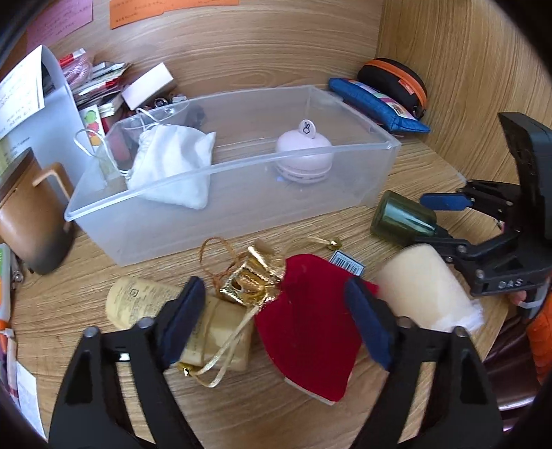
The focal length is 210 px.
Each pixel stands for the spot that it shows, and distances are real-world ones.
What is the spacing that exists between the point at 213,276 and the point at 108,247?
0.292ft

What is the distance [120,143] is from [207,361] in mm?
239

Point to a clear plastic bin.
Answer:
(241, 207)

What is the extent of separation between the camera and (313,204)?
17.9 cm

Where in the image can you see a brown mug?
[30,221]

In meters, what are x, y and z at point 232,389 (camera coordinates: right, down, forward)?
(-0.028, 0.105, 0.104)

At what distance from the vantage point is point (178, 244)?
0.518 ft

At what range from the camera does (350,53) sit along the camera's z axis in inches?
12.89

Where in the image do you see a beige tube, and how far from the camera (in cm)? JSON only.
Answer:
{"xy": [214, 318], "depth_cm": 11.0}

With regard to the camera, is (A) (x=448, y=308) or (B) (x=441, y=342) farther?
(A) (x=448, y=308)

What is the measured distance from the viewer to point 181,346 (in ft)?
0.241

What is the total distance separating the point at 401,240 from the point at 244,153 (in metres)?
0.205

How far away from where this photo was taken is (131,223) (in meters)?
0.120

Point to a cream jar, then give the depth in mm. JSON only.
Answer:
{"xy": [425, 290], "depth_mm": 94}

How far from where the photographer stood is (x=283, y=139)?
8.18 inches

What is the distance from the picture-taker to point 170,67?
244 mm

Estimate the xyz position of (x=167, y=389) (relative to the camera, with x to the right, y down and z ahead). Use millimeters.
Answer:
(-32, 48, 42)

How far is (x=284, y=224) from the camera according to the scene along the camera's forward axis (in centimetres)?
19.0

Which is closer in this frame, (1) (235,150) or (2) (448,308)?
(2) (448,308)

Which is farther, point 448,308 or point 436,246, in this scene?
point 436,246

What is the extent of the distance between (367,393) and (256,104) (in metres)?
0.310

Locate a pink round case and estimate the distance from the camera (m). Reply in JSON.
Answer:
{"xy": [304, 155], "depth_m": 0.129}

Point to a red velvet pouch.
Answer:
[311, 328]
